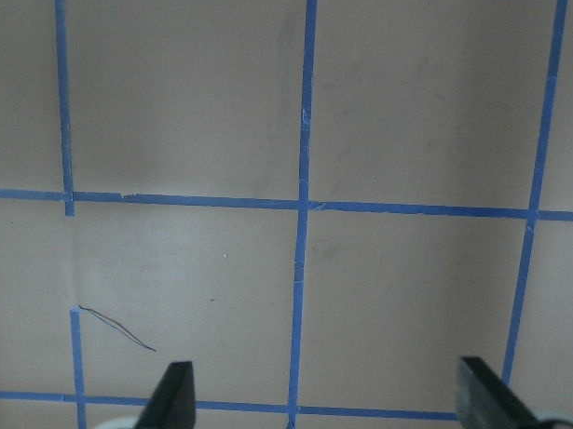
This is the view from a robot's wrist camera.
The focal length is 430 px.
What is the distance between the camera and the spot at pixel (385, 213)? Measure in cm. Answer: about 45.1 cm
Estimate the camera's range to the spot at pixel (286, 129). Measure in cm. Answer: about 43.6 cm
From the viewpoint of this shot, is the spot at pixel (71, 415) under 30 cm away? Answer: nope
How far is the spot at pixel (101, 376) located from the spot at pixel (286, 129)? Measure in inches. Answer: about 13.8 in
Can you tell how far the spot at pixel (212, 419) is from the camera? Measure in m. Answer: about 0.507 m
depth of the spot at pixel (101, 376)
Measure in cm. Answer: about 49.9 cm
